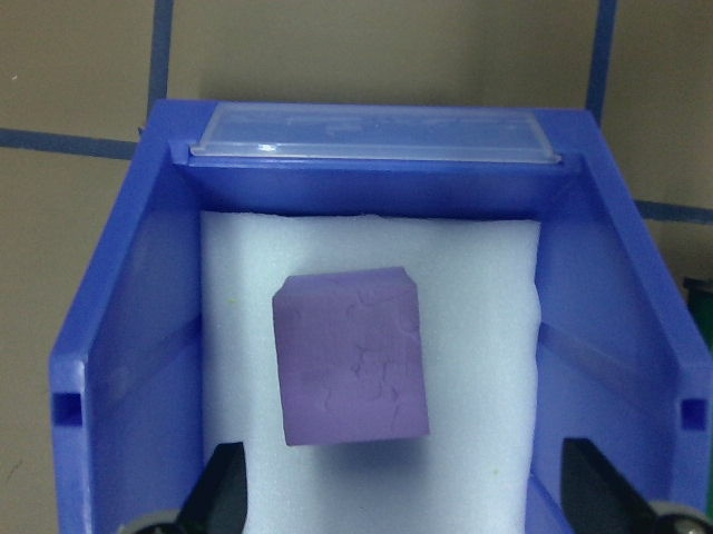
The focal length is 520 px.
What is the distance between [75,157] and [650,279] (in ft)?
0.919

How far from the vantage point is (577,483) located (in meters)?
0.130

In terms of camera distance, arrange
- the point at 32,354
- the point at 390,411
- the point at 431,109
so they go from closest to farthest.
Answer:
the point at 390,411, the point at 431,109, the point at 32,354

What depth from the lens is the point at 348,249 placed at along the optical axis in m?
0.249

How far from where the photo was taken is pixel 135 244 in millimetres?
182

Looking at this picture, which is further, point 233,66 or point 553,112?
point 233,66

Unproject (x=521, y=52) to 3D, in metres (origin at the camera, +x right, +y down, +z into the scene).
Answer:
(0.086, -0.116, 0.277)

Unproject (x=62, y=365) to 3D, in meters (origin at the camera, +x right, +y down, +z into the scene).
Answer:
(-0.086, 0.028, 0.149)

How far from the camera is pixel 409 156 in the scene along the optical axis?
214mm

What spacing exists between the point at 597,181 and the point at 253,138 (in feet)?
0.462

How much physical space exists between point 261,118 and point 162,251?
2.79 inches

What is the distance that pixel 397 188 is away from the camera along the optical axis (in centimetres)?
22.9

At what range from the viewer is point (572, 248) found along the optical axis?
0.223 metres

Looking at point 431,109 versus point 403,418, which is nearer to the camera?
point 403,418

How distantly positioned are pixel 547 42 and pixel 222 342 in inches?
9.09

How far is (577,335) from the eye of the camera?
219mm

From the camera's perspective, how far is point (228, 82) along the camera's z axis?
0.276 meters

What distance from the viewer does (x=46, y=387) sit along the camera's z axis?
0.957ft

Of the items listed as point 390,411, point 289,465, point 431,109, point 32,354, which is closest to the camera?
point 390,411

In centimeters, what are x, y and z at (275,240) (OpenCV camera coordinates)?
(-4.1, -1.3, 24.7)

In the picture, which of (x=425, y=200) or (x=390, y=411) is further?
(x=425, y=200)

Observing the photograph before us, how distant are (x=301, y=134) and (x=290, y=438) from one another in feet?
0.406

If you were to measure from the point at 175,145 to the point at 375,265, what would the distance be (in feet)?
0.342
